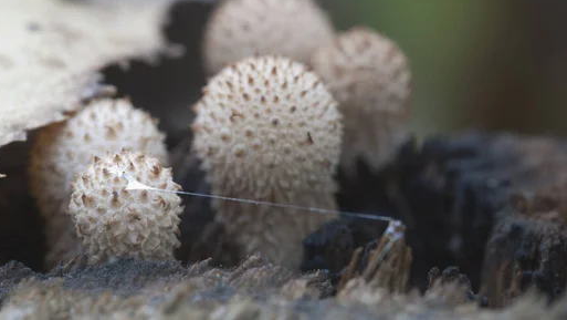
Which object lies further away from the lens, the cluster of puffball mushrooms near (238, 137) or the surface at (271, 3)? Of the cluster of puffball mushrooms near (238, 137) and the surface at (271, 3), the one farther from the camera is the surface at (271, 3).
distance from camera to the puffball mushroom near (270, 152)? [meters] The puffball mushroom near (270, 152) appears at a camera distance of 0.152 meters.
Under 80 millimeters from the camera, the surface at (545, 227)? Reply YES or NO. NO
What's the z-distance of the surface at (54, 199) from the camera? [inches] The z-distance from the camera to the surface at (54, 199) is 6.2 inches.
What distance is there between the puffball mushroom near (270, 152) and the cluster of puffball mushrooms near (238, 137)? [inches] The direct distance between the puffball mushroom near (270, 152) and the cluster of puffball mushrooms near (238, 137) works out to 0.2 inches.
